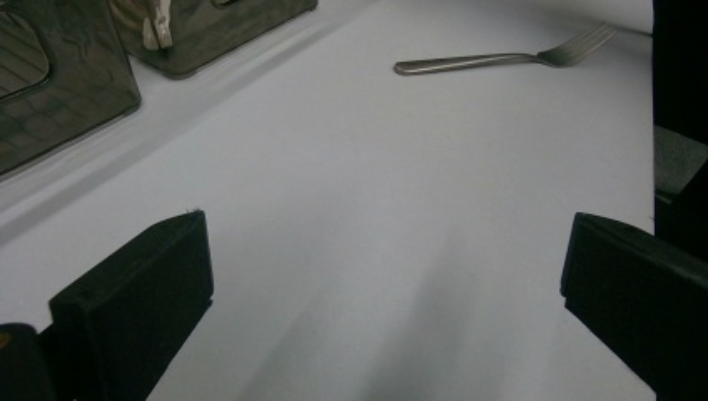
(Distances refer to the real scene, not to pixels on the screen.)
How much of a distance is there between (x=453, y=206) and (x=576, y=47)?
236mm

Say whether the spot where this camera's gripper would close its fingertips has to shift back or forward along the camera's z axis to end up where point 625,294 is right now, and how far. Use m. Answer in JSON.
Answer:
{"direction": "back", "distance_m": 0.044}

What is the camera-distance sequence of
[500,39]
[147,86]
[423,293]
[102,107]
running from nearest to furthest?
[423,293] → [102,107] → [147,86] → [500,39]

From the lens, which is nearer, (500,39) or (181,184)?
(181,184)

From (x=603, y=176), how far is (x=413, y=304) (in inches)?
6.03

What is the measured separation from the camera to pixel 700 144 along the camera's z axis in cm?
107.7

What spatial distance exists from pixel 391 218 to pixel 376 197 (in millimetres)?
13

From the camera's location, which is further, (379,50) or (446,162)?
(379,50)

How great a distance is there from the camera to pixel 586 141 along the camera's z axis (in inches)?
9.20

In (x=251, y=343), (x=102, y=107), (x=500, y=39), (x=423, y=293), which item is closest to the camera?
(x=251, y=343)

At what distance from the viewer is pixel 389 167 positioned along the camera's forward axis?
19.2 centimetres

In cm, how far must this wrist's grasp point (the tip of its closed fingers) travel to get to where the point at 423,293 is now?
5.2

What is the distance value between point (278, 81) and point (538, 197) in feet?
0.548

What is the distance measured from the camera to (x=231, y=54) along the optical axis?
0.236 metres

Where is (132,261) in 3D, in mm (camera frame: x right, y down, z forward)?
(-39, 11, 64)

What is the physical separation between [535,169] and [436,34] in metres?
0.153

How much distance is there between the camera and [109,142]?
6.88 inches

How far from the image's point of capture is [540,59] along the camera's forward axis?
289 mm

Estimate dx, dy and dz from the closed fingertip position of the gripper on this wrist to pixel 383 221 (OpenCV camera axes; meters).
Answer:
(0.004, 0.003, 0.057)

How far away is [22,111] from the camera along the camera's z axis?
14.6 cm

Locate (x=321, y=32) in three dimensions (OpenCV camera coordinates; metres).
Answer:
(-0.023, -0.126, 0.271)

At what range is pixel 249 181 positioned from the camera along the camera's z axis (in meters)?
0.173

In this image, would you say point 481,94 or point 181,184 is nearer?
point 181,184

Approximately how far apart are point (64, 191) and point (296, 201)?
99mm

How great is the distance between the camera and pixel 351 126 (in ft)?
0.685

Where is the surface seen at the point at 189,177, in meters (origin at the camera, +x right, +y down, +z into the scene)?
(-0.076, -0.010, 0.169)

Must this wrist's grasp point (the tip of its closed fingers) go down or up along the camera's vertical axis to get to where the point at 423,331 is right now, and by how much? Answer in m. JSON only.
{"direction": "down", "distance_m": 0.044}
